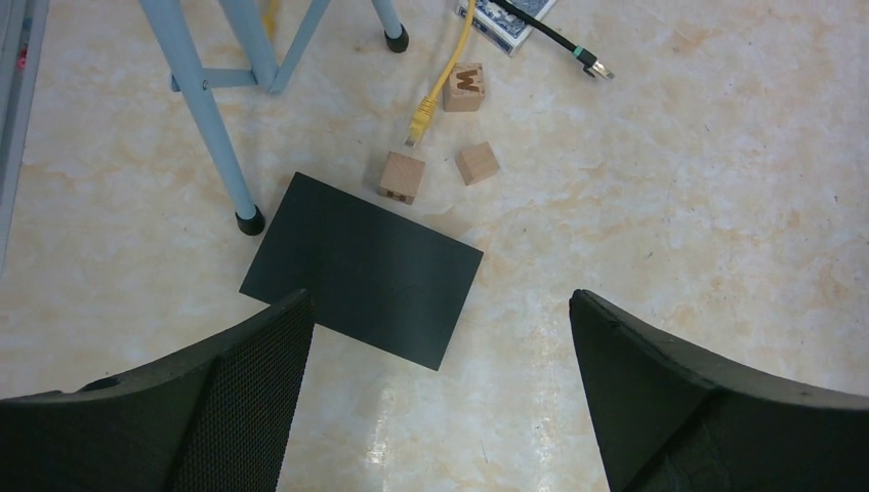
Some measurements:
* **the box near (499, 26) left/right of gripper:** right
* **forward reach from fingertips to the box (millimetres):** 315
